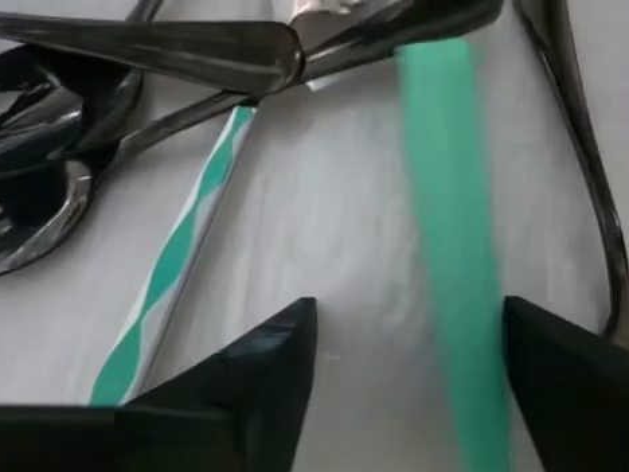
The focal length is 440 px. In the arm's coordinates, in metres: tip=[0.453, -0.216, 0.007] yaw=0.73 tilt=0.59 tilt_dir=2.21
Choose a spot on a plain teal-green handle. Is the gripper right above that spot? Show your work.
Plain teal-green handle: pixel (449, 242)
Going straight down, the gripper lands at: (405, 322)
Offset right in the picture ≈ 0.010 m
Offset up in the picture ≈ 0.018 m
Picture right, in the arm's axes = (cos(yaw), sin(yaw)) = (cos(0.73), sin(0.73)) = (0.745, 0.667)
Picture up, in the arm's axes = (-sin(yaw), cos(yaw)) = (-0.667, 0.745)
Move = offset right × picture right + offset up × picture up = 0.010 × (0.745, 0.667) + 0.018 × (-0.667, 0.745) = (-0.005, 0.020) m
New position = tip + move = (0.453, -0.216) + (-0.005, 0.020) = (0.448, -0.196) m
Distance to move = √((-0.005)² + 0.020²) = 0.021 m
Lined up (within 0.02 m)? 0.021 ≥ 0.02, so no
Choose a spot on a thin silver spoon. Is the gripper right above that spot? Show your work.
Thin silver spoon: pixel (598, 214)
Going straight down, the gripper lands at: (405, 322)
Offset right in the picture ≈ 0.051 m
Offset up in the picture ≈ 0.027 m
Picture right, in the arm's axes = (cos(yaw), sin(yaw)) = (cos(0.73), sin(0.73)) = (0.745, 0.667)
Picture up, in the arm's axes = (-sin(yaw), cos(yaw)) = (-0.667, 0.745)
Move = offset right × picture right + offset up × picture up = 0.051 × (0.745, 0.667) + 0.027 × (-0.667, 0.745) = (0.020, 0.054) m
New position = tip + move = (0.453, -0.216) + (0.020, 0.054) = (0.473, -0.162) m
Distance to move = √(0.020² + 0.054²) = 0.058 m
Lined up (within 0.02 m)? 0.058 ≥ 0.02, so no
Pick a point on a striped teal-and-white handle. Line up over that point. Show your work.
Striped teal-and-white handle: pixel (180, 256)
Going straight down, the gripper lands at: (405, 322)
Offset right in the picture ≈ -0.055 m
Offset up in the picture ≈ 0.016 m
Picture right, in the arm's axes = (cos(yaw), sin(yaw)) = (cos(0.73), sin(0.73)) = (0.745, 0.667)
Picture up, in the arm's axes = (-sin(yaw), cos(yaw)) = (-0.667, 0.745)
Move = offset right × picture right + offset up × picture up = -0.055 × (0.745, 0.667) + 0.016 × (-0.667, 0.745) = (-0.052, -0.025) m
New position = tip + move = (0.453, -0.216) + (-0.052, -0.025) = (0.401, -0.241) m
Distance to move = √((-0.052)² + (-0.025)²) = 0.058 m
Lined up before the move (within 0.02 m)? 0.058 ≥ 0.02, so no
